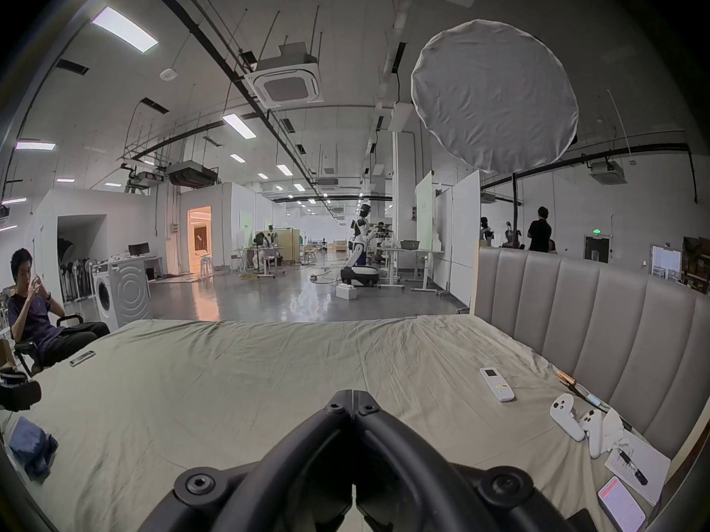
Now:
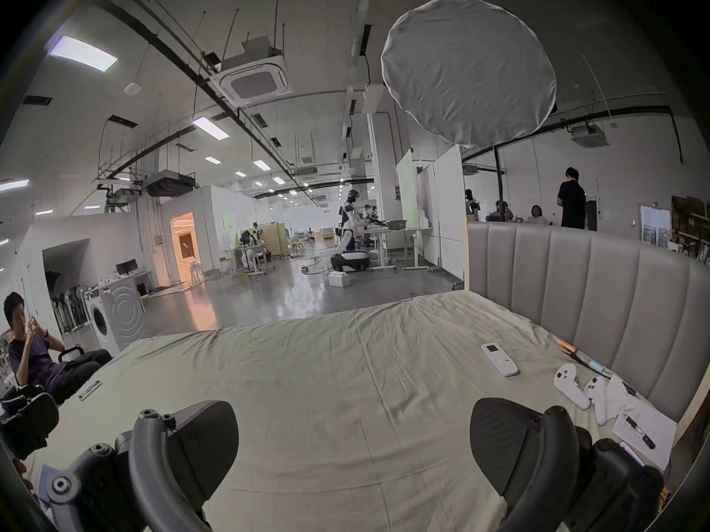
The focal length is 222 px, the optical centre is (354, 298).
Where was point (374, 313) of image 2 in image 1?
[376, 326]
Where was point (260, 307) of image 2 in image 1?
[265, 309]
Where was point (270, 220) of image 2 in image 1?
[286, 225]
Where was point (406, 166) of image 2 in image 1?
[425, 187]
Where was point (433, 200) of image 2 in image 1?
[448, 224]
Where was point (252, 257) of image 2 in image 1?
[263, 260]
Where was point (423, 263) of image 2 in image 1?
[431, 286]
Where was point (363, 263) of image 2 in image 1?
[372, 279]
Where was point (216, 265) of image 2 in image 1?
[227, 262]
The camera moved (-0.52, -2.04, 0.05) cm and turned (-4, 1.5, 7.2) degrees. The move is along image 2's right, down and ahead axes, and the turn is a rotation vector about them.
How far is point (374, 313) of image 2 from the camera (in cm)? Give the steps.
Same point in image 1: (376, 326)
Lens distortion: small
Corrected for the turn = (376, 326) rotated by (4, -1.5, -7.2) degrees = (372, 308)
Parallax in y = 308 - 313 = -5 px, too small to triangulate
Estimated depth: about 94.3 cm
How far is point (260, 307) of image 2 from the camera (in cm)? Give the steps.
Same point in image 1: (265, 309)
Lens distortion: small
Corrected for the turn = (265, 309) rotated by (4, -1.5, -7.2) degrees = (260, 305)
Parallax in y = 305 - 307 = -2 px, too small to triangulate
Estimated depth: about 289.0 cm
